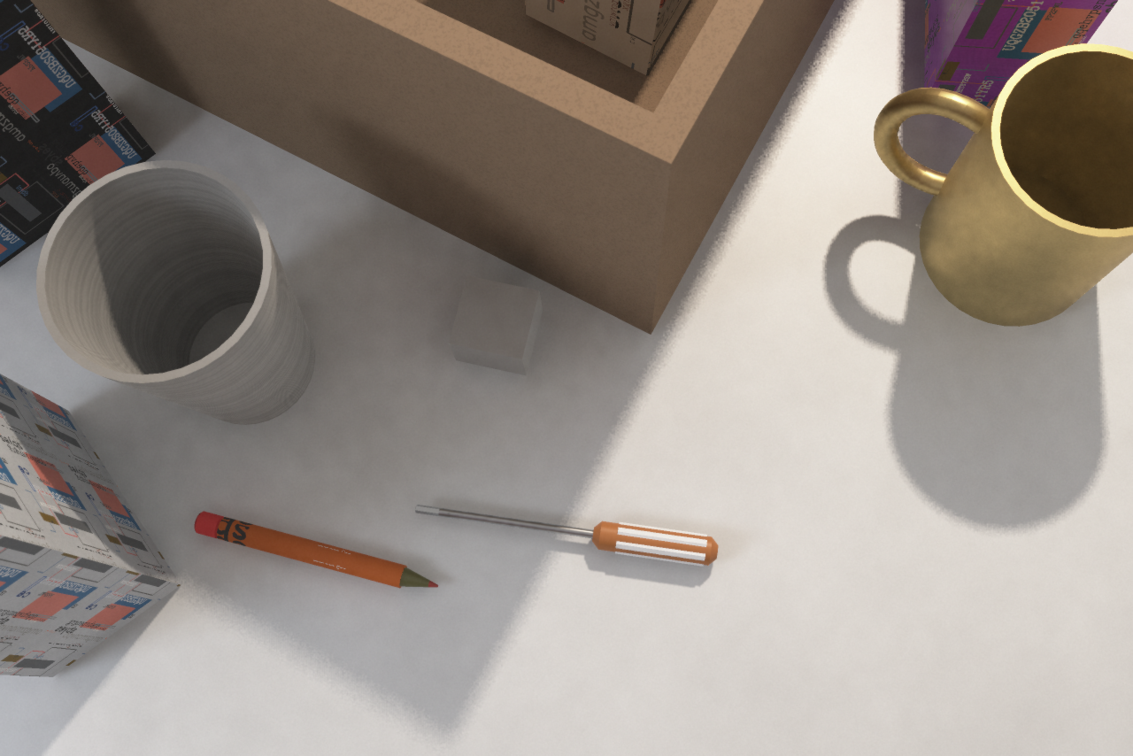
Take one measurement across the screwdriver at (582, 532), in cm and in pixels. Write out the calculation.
True size ≈ 12.6 cm
Endpoints: (415, 508), (717, 552)
Size in the image = √((717 - 415)² + (552 - 508)²) = 305 px
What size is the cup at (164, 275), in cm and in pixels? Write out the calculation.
True size ≈ 10.5 cm
Endpoints: (49, 233), (307, 328)
Size in the image = √((307 - 49)² + (328 - 233)²) = 275 px
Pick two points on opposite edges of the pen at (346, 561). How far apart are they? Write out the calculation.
True size ≈ 10.5 cm
Endpoints: (196, 521), (437, 586)
Size in the image = √((437 - 196)² + (586 - 521)²) = 250 px
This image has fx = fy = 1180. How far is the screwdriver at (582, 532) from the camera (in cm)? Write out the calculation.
Depth = focal length · true size / size in the image = 1180 · 12.6 / 305 = 48.7 cm
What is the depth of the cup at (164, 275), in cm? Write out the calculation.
Depth = focal length · true size / size in the image = 1180 · 10.5 / 275 = 45.1 cm
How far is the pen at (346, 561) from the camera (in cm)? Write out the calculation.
Depth = focal length · true size / size in the image = 1180 · 10.5 / 250 = 49.6 cm
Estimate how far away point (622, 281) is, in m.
0.471
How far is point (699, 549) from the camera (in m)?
0.478
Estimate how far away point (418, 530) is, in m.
0.497
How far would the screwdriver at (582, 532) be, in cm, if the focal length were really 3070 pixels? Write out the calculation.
Depth = focal length · true size / size in the image = 3070 · 12.6 / 305 = 126.8 cm
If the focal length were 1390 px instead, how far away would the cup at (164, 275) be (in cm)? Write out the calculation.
Depth = focal length · true size / size in the image = 1390 · 10.5 / 275 = 53.1 cm
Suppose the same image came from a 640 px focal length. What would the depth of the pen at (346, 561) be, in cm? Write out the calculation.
Depth = focal length · true size / size in the image = 640 · 10.5 / 250 = 26.9 cm
